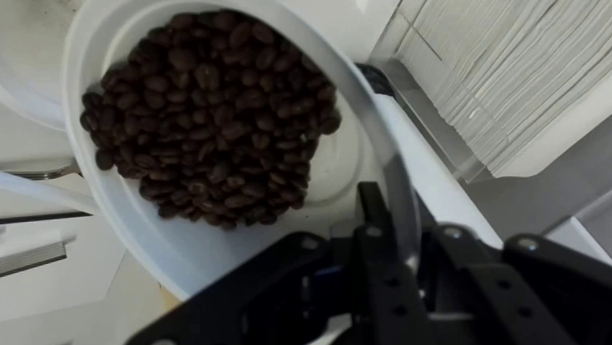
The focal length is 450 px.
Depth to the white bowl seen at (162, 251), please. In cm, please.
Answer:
Depth: 20.9 centimetres.
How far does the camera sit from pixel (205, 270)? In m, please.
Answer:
About 0.210 metres from the camera.
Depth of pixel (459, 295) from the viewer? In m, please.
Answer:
Around 0.104 metres.
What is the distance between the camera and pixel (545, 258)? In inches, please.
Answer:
Roughly 4.5 inches from the viewpoint.
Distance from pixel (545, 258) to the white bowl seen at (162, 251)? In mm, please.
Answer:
It's about 158 millimetres.
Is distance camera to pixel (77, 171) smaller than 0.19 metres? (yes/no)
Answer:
no
